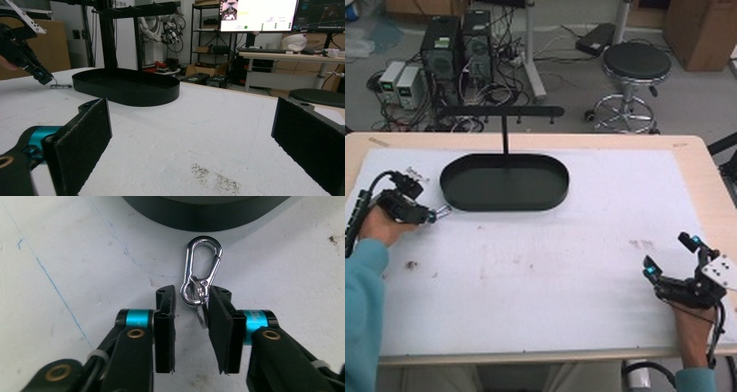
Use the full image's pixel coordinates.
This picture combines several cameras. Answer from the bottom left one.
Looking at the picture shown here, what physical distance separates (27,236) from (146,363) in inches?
5.66

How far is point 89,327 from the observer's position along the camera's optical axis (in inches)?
4.96

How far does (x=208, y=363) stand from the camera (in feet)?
0.39

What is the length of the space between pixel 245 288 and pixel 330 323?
0.06m

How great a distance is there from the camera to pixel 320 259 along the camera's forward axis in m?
0.13

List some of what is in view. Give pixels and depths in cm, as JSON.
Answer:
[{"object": "small silver metal carabiner clip", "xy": [201, 270], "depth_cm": 13.1}, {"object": "black oval metal tray", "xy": [207, 211], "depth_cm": 11.5}, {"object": "white foam-covered table", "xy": [52, 252], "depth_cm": 13.8}]

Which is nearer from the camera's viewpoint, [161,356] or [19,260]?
[161,356]

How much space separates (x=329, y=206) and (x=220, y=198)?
0.291ft

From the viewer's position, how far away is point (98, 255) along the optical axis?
0.14 meters

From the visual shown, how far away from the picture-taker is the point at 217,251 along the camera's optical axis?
0.432ft

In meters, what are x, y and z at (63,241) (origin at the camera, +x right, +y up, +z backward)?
(-0.078, 0.037, -0.140)

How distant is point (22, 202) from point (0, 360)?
11.4 centimetres

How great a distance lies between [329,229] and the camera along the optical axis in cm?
13.4

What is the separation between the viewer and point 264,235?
13.5 centimetres

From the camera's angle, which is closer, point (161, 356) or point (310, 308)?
point (161, 356)

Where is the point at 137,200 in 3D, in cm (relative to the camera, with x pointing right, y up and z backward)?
(-2.3, 6.1, -12.8)

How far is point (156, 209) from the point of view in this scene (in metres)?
0.12

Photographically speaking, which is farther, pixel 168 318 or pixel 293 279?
pixel 293 279
